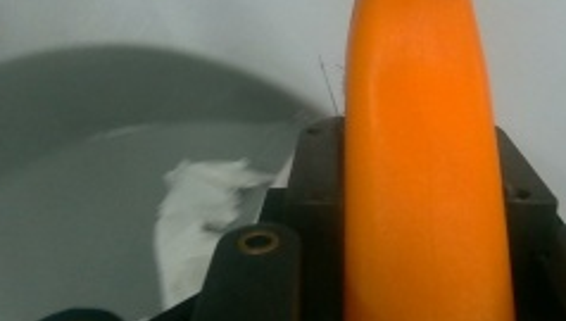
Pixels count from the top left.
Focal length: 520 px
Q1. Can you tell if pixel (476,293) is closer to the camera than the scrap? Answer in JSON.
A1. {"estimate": true}

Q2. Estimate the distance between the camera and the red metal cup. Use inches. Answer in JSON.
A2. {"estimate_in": null}

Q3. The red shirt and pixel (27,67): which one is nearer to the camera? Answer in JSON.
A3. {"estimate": null}

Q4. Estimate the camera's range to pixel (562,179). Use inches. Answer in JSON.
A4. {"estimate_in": 6.7}

